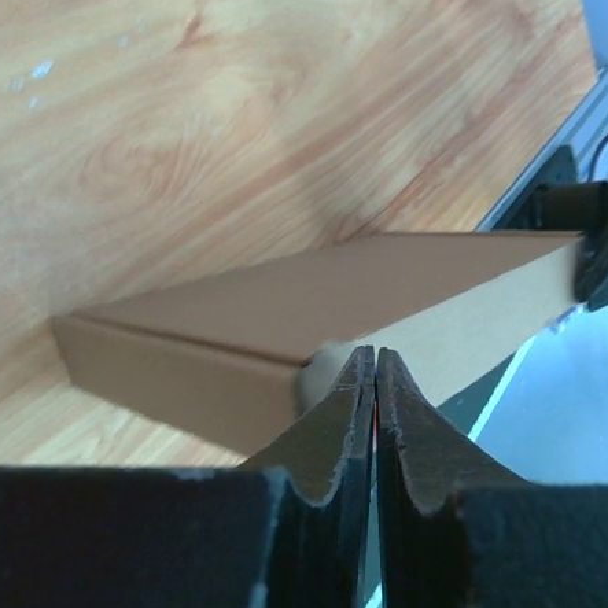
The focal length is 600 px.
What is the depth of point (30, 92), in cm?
22.0
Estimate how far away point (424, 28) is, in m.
0.42
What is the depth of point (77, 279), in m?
0.23
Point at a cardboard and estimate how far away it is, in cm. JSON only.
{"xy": [217, 352], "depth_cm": 16.5}
